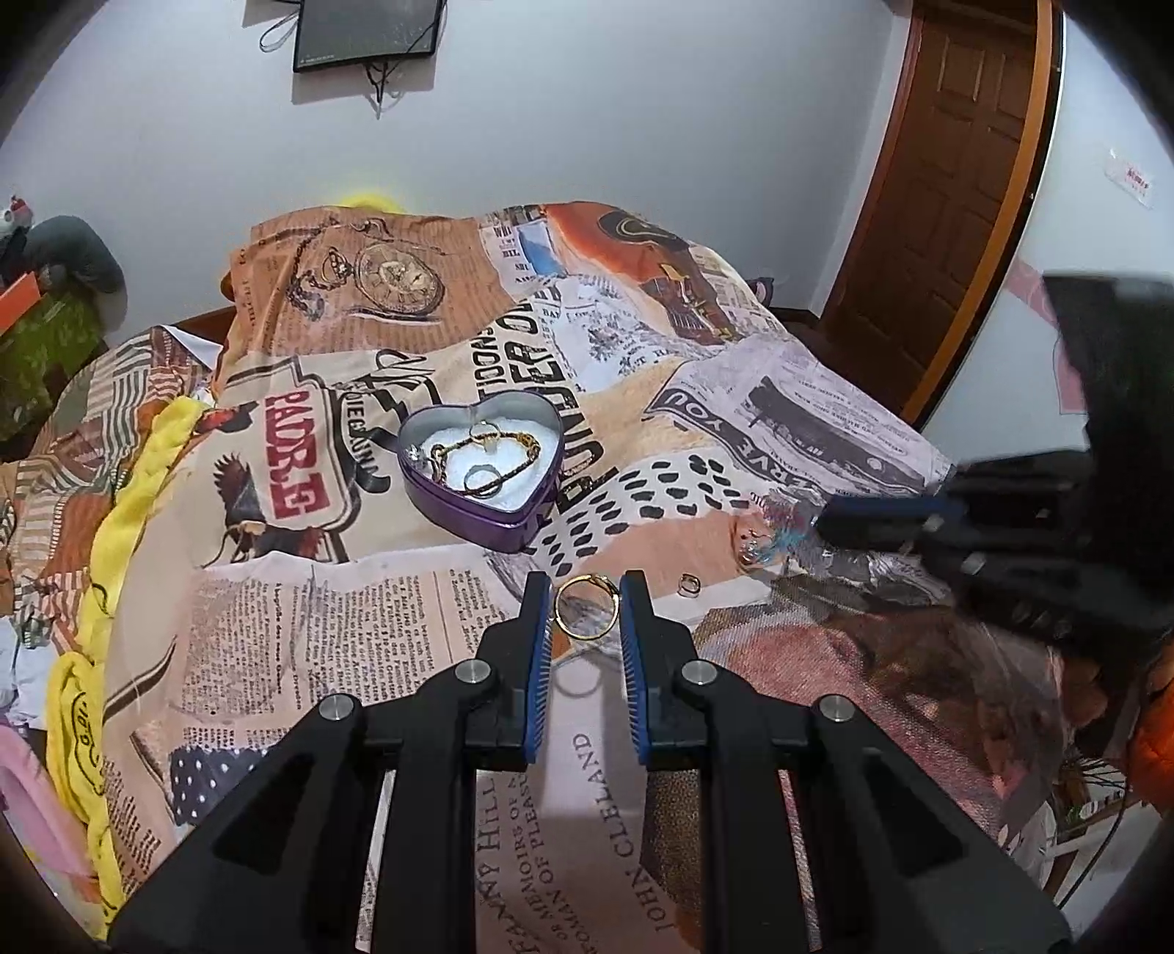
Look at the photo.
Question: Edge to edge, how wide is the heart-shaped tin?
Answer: 9.0 cm

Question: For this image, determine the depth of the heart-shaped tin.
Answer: 23.5 cm

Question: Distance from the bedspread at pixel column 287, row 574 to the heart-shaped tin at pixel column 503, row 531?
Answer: 12.4 cm

